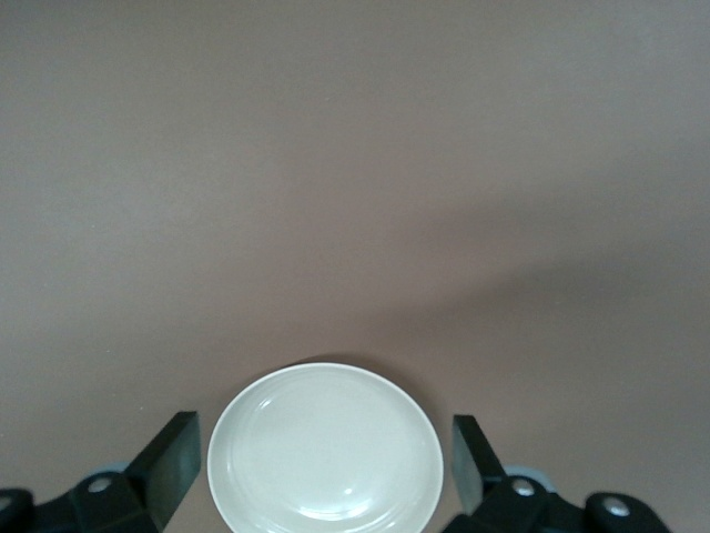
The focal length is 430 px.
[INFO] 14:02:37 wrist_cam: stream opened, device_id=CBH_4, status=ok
1. Looking at this photo, what's the depth of the beige plate at (324, 450)? [inches]
approximately 14.8 in
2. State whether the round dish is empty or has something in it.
Empty.
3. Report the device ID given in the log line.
The device ID is CBH_4.
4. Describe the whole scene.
A round, glossy white dish rests on a plain greyish-brown surface at the bottom of the view, partly cut off by the edge. Black gripper fingers with visible screws sit on either side of it. The rest of the surface is bare, with soft shadows to the right.
